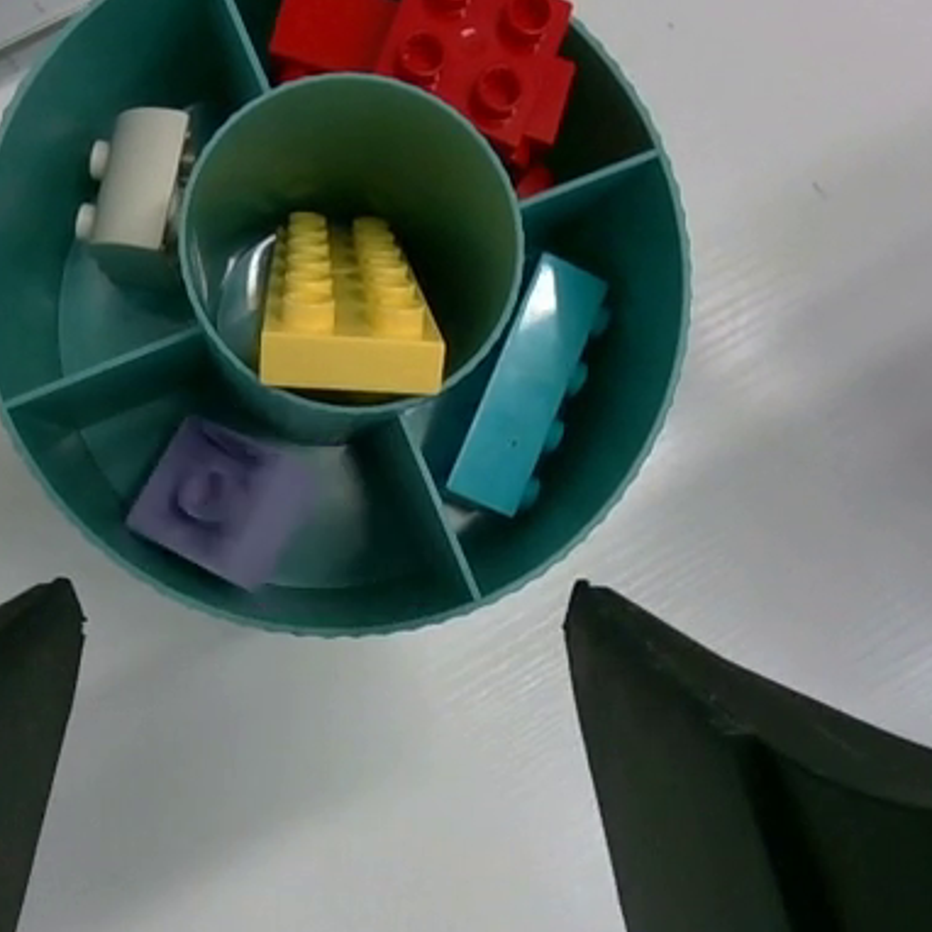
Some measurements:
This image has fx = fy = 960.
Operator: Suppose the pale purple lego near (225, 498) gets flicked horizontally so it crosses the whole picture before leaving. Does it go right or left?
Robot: Right
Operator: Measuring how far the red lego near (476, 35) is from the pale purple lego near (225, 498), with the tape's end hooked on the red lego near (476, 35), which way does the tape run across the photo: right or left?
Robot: Left
